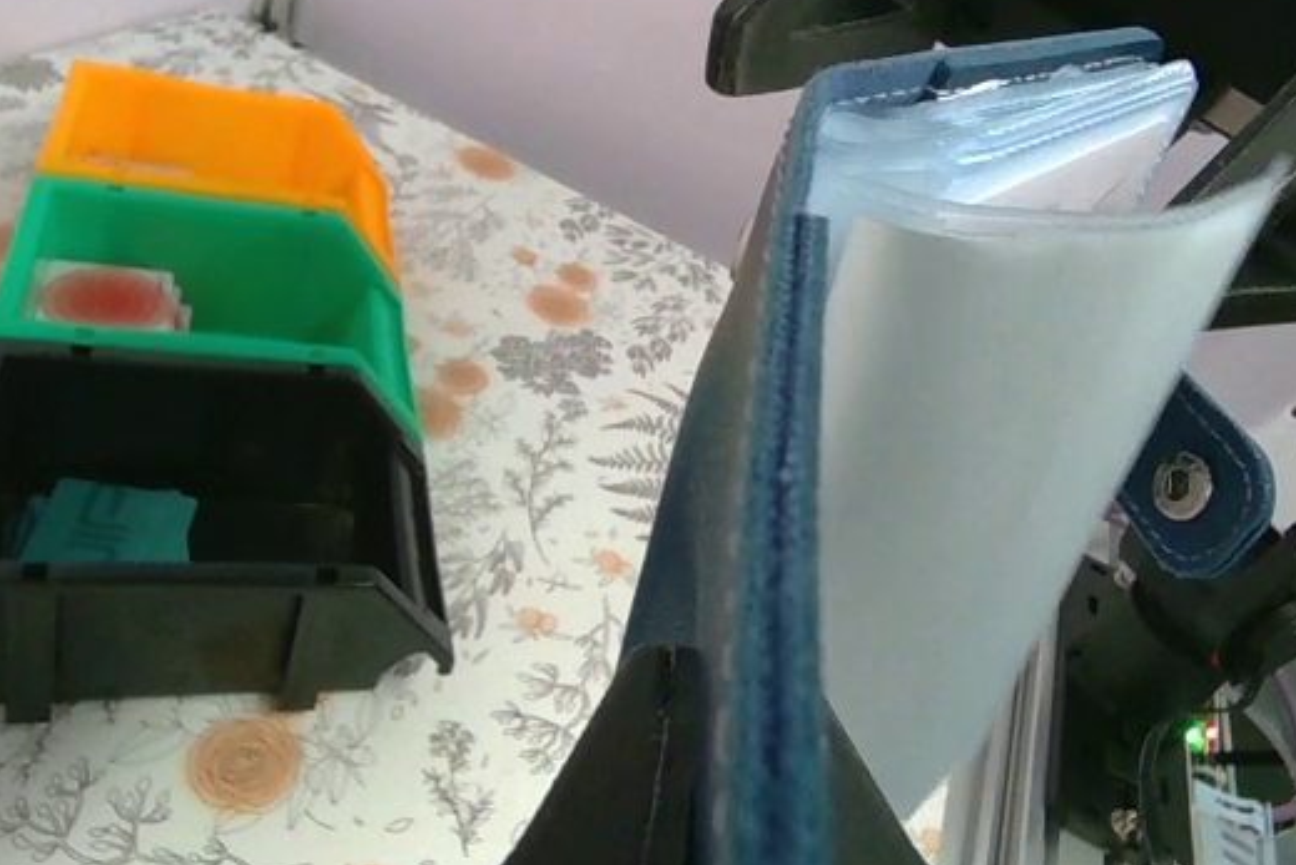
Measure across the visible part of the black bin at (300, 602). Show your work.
Physical span ≈ 13.2 cm
Edge pixels: (164, 356), (180, 695)
Span in pixels = √((180 - 164)² + (695 - 356)²) = 339 px
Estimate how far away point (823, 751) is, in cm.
6.4
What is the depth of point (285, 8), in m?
0.914
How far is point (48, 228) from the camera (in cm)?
48.6
